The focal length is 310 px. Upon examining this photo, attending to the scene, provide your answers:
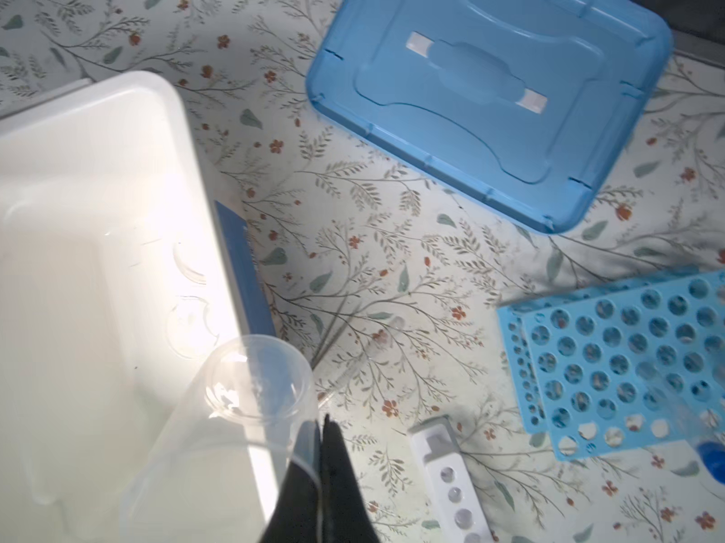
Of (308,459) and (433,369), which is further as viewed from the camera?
(433,369)

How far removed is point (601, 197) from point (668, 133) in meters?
0.092

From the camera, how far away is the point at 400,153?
35.4 centimetres

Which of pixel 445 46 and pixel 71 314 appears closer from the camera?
pixel 71 314

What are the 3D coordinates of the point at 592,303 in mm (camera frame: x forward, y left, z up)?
(309, -204, -27)

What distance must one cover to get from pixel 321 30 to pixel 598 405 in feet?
1.531

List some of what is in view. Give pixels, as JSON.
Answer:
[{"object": "clear beaker", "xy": [231, 423]}, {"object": "blue-capped tube", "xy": [721, 463]}]

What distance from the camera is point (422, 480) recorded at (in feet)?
1.168

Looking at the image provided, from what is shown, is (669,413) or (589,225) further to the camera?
(589,225)

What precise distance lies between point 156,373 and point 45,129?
0.266 metres

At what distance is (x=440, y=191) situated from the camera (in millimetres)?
363

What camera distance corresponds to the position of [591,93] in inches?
14.35

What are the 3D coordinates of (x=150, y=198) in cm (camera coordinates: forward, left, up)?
(31.9, 24.4, 7.9)

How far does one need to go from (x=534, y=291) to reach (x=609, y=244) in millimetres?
91

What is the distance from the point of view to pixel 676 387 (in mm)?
313

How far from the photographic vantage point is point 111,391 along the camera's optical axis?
0.325 meters

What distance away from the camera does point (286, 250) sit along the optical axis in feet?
1.158

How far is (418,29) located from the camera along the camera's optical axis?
1.174 feet
